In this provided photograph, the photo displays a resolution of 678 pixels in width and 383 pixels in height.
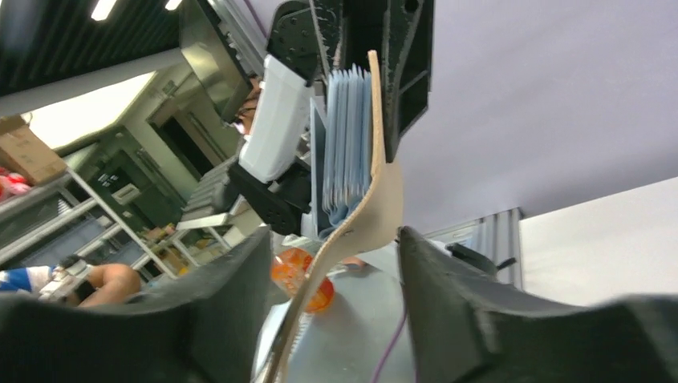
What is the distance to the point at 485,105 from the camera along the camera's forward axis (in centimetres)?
61.9

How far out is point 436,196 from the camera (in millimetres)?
761

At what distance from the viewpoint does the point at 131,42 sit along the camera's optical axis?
12.028ft

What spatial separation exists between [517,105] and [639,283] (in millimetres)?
321

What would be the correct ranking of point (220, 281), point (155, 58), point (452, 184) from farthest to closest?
point (155, 58)
point (452, 184)
point (220, 281)

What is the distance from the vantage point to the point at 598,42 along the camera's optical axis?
51.2 centimetres

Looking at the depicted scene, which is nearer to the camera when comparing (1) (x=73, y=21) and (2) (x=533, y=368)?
(2) (x=533, y=368)

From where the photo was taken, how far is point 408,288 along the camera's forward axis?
124 mm

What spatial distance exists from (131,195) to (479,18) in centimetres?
498.6

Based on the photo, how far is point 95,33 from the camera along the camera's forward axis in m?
3.202

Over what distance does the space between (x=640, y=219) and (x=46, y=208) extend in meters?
3.771

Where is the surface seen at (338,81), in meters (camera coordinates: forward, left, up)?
(0.143, 0.000, 0.045)

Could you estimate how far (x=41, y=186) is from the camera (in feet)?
8.942

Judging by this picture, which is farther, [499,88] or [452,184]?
[452,184]

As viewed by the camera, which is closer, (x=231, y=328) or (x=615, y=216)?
(x=231, y=328)

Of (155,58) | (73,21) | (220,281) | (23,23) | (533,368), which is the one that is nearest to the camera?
(533,368)

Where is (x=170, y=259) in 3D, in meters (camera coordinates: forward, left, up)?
(4.152, 2.030, -0.818)

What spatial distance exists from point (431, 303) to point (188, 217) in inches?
33.22

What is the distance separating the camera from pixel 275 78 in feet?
1.163

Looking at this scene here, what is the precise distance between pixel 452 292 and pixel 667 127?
2.210ft

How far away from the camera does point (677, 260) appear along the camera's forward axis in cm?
42.6

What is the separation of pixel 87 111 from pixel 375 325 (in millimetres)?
4604

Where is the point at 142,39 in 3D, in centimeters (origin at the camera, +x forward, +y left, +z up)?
(375.6, 214.7, 166.1)
